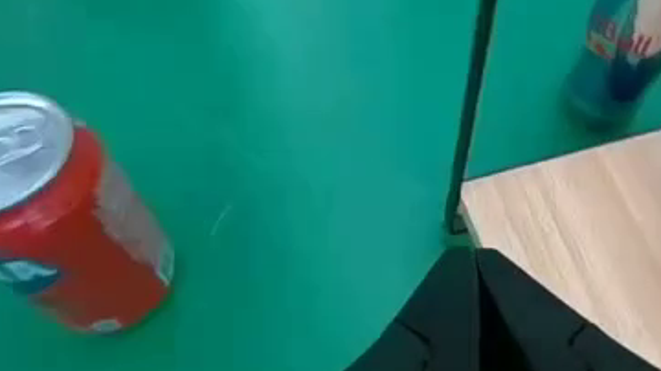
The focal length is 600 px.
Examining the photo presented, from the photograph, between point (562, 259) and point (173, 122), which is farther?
point (173, 122)

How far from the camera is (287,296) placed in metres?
0.326

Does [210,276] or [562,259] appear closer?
[562,259]

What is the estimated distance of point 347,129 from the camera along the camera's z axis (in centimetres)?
38.0

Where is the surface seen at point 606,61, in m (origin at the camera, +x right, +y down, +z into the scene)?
(0.157, -0.071, 0.319)

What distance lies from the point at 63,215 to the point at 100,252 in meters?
0.031

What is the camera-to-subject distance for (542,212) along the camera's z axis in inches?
11.41

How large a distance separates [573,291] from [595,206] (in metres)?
0.049

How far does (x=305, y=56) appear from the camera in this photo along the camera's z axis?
0.414m

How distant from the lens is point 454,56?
0.408 m

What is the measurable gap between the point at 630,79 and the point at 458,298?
299 millimetres

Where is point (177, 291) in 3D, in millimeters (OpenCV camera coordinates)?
(-80, 56, 332)

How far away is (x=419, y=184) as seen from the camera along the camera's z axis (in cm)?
35.6

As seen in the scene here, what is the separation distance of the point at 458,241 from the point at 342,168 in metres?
0.084

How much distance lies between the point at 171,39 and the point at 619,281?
32.8cm

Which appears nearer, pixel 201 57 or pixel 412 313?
pixel 412 313

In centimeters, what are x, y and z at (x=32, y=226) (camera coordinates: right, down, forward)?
(-10.4, 1.4, 22.6)

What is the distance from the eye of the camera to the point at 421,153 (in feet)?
1.207

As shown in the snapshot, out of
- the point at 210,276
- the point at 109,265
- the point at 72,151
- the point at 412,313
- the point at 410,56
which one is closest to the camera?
the point at 412,313

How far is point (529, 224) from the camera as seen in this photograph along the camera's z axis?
0.287 meters

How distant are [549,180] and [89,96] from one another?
0.293m

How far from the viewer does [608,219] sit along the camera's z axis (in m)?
0.284

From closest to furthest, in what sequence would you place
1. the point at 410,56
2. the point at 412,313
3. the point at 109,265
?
the point at 412,313 → the point at 109,265 → the point at 410,56
